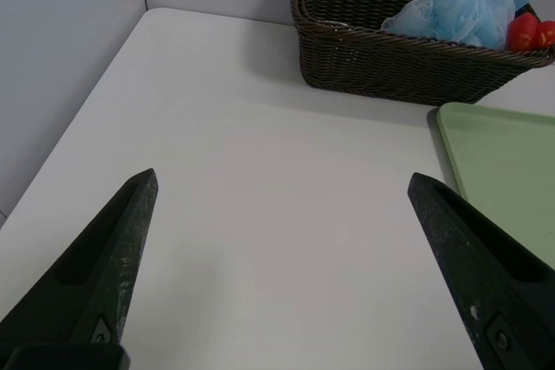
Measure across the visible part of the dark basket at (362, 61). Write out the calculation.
Real size ~ 25.5 cm
Opposite edges: (298, 34), (530, 68)
Size in pixels = sqrt((530 - 298)**2 + (68 - 34)**2) = 234 px
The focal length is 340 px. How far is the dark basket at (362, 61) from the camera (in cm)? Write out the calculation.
Distance from the camera = focal length * real size / size in pixels = 340 * 25.5 / 234 = 37.1 cm
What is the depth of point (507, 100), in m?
0.474
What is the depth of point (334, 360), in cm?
24.7
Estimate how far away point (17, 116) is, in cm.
31.2
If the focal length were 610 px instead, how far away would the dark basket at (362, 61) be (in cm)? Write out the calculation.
Distance from the camera = focal length * real size / size in pixels = 610 * 25.5 / 234 = 66.5 cm
